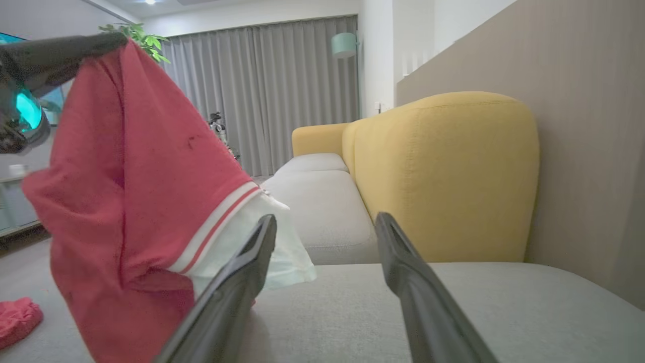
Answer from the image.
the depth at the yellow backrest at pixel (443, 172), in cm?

50.8 cm.

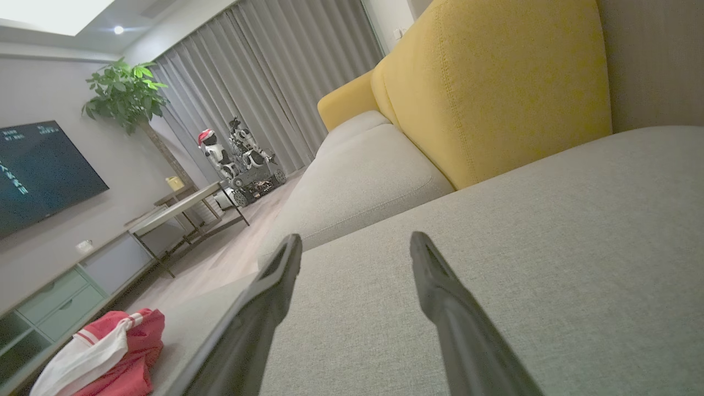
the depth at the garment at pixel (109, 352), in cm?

34.8 cm.

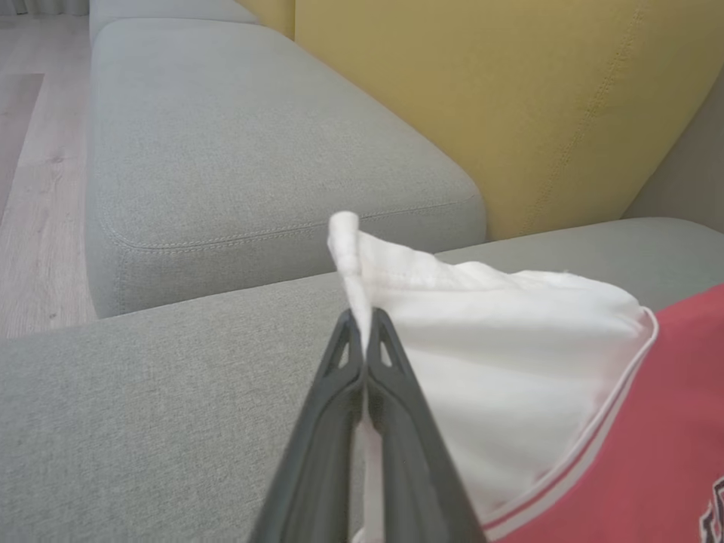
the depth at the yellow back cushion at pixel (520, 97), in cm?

56.1 cm.

